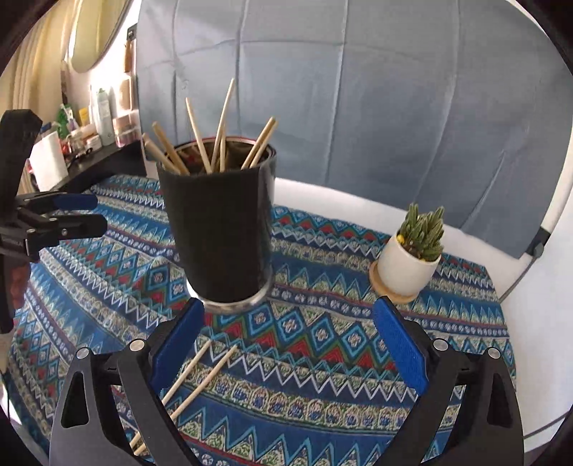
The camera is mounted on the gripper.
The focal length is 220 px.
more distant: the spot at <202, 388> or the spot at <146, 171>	The spot at <146, 171>.
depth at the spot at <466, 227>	382 mm.
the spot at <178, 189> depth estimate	145 mm.
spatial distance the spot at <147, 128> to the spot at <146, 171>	162 mm.
